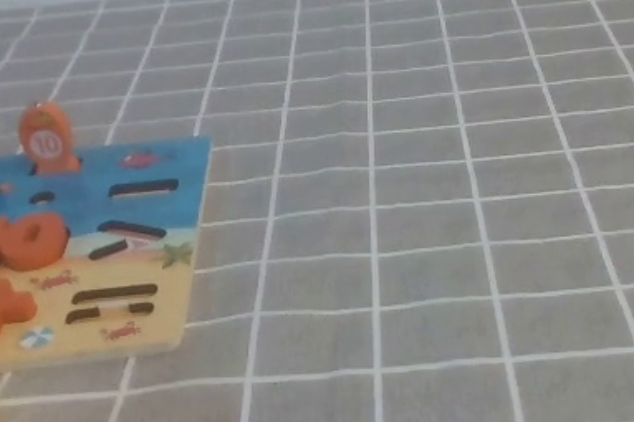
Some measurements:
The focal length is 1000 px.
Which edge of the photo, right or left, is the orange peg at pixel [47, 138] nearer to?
left
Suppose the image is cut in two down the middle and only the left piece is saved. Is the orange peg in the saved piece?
yes
